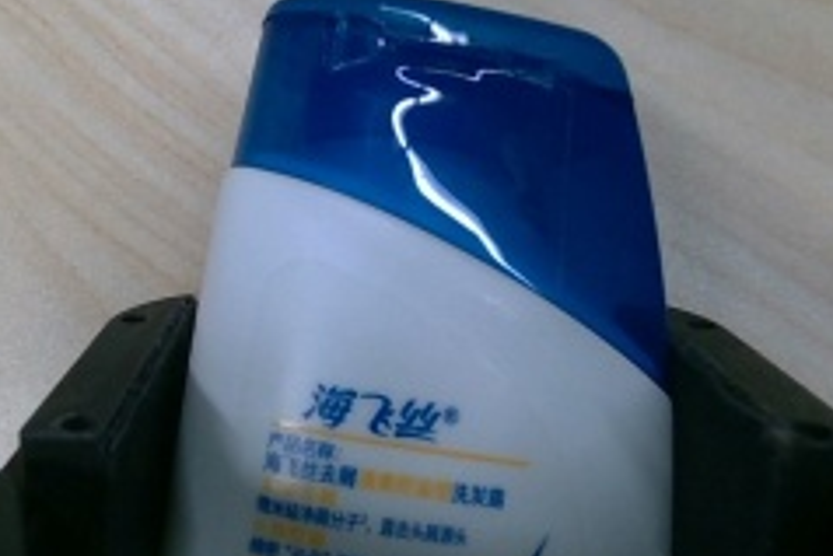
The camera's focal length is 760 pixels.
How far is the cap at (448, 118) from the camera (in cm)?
7.0
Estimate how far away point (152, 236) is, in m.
0.11
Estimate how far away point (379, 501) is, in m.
0.06
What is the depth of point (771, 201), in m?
0.11
